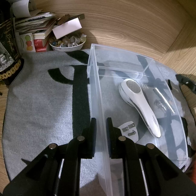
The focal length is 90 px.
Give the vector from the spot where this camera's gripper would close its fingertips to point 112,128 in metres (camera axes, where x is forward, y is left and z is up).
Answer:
(-0.039, -0.010, 0.003)

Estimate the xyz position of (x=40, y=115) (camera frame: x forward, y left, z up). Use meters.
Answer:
(0.146, 0.106, -0.032)

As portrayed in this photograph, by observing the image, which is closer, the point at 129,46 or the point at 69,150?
the point at 69,150

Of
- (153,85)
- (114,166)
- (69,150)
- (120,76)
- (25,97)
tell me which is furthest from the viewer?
(120,76)

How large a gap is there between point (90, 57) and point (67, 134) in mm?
143

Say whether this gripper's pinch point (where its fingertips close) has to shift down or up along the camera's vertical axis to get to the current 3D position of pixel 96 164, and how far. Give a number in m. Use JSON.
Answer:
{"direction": "down", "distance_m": 0.078}

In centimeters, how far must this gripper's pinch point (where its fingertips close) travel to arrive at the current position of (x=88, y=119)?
4.0

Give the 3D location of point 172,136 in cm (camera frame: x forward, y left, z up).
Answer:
(13.5, -15.4, -8.0)

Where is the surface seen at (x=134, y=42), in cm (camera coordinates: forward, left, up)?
(30.7, -14.5, 22.8)

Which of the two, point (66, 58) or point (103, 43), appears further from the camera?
point (103, 43)

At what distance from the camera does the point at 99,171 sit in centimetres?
11.2

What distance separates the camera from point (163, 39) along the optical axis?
0.28 metres

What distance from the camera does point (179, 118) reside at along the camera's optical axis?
0.12 meters

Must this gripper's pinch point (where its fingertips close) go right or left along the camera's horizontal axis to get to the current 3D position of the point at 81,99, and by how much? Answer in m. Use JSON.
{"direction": "left", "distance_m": 0.038}

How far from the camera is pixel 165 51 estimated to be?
1.113 ft

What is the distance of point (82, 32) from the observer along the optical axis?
254 mm

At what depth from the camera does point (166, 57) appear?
0.35 metres

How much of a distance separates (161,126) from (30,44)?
1.190ft

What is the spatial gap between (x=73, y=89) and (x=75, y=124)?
7.4 cm

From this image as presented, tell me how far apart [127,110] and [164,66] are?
30.9 centimetres

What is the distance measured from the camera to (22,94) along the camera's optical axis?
0.15 meters

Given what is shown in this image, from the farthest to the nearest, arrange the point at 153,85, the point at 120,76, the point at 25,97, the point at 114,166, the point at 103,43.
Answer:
the point at 103,43
the point at 120,76
the point at 153,85
the point at 25,97
the point at 114,166

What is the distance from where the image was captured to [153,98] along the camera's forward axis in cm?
20.3

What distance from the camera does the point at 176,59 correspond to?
291 millimetres

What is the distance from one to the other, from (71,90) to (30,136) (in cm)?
12.5

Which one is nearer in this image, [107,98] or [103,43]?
[107,98]

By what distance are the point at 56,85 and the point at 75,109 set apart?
0.07m
